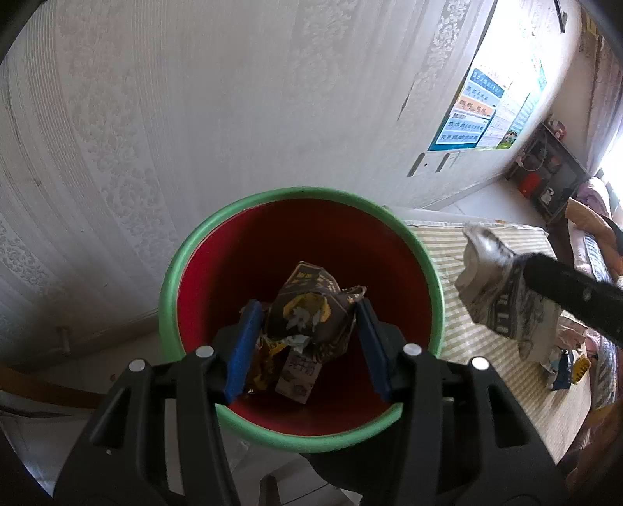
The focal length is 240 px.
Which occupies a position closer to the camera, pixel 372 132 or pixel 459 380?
pixel 459 380

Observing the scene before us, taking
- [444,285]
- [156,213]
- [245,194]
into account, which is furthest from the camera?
[245,194]

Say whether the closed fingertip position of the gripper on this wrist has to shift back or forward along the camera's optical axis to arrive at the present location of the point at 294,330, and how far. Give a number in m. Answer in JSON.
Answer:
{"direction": "back", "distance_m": 0.022}

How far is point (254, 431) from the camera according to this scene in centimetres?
11.5

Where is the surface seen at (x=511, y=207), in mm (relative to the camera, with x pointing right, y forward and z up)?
(1592, 1383, 305)

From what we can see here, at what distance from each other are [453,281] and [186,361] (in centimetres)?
28.7

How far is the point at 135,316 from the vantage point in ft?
1.499

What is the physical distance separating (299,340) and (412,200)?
0.819 m

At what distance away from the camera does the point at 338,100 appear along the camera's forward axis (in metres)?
0.313

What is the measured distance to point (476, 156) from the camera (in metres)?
0.824

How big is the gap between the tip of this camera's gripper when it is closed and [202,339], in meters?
0.147

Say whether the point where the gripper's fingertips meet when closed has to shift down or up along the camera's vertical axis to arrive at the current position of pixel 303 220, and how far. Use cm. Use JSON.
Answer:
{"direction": "up", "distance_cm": 6.4}

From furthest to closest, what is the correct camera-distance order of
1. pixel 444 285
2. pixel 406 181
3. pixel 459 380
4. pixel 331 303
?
pixel 406 181 > pixel 444 285 > pixel 331 303 > pixel 459 380

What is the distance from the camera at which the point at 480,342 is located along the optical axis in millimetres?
211

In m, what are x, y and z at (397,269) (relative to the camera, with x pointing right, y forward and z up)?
(0.097, 0.251, -0.026)

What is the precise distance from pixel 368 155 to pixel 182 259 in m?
0.417

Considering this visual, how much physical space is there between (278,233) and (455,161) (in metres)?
0.790

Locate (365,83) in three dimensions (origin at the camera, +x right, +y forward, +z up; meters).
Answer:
(0.086, 0.303, 0.252)

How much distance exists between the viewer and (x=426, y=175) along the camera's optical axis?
0.698 metres

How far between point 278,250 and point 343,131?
0.234m

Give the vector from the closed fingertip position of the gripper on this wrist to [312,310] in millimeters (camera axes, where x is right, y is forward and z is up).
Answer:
(1, -20, 4)

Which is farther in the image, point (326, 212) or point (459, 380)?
point (326, 212)

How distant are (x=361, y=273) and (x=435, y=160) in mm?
556

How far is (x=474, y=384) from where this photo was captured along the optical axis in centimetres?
5.2

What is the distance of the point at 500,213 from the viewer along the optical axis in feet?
4.198

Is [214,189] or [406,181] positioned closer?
[214,189]

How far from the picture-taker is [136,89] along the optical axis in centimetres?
15.8
